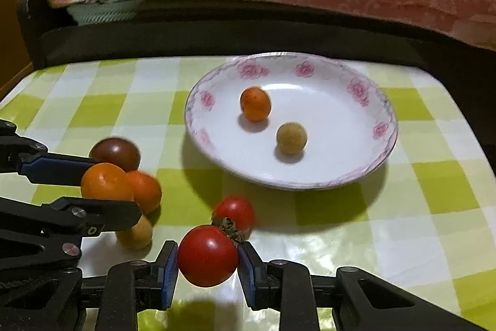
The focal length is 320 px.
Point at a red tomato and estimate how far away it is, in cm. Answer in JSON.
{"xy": [206, 258], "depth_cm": 12.8}
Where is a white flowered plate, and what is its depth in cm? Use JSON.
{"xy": [347, 118], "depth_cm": 27.0}
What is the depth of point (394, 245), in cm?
19.1
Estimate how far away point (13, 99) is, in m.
0.340
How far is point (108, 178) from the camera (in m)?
0.167
